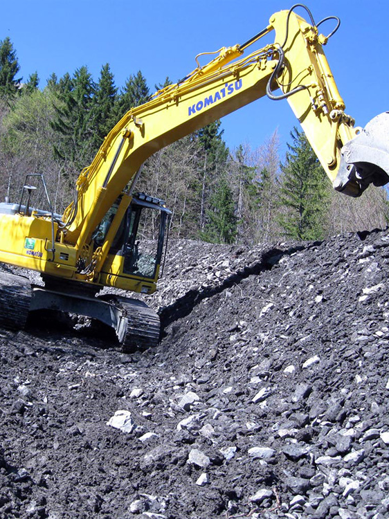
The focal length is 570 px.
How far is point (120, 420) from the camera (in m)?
5.37
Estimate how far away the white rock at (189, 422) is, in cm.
548.4
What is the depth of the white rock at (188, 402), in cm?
624.2
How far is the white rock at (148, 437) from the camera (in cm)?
515.2
